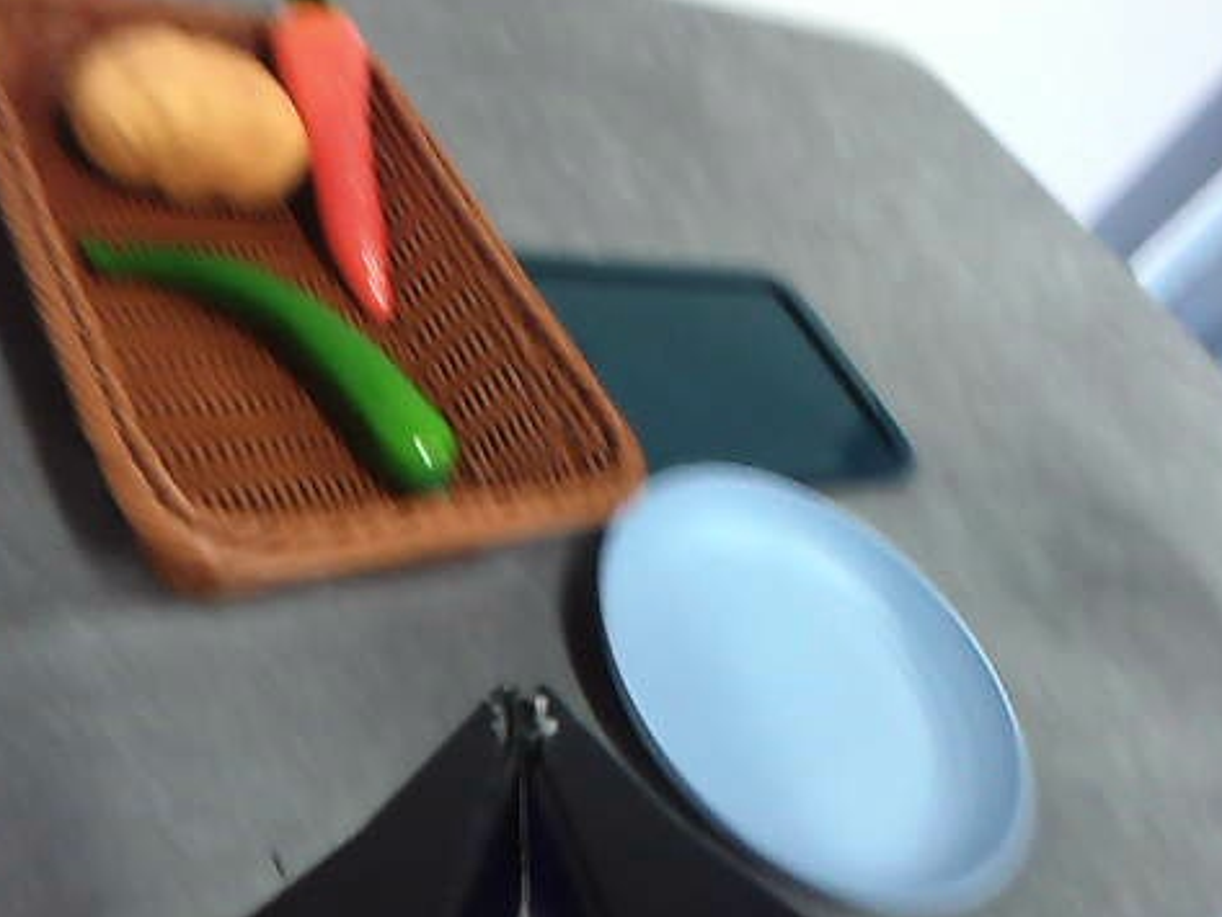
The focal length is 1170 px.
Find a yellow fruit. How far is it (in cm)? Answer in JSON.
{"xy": [187, 114], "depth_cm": 44.7}
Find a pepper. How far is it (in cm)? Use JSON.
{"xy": [352, 370], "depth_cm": 42.3}
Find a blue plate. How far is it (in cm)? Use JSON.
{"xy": [815, 696], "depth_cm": 48.6}
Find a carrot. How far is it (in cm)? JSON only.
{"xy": [337, 114], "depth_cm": 49.3}
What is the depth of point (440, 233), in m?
0.494
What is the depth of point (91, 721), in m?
0.338
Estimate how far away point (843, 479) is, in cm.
60.0
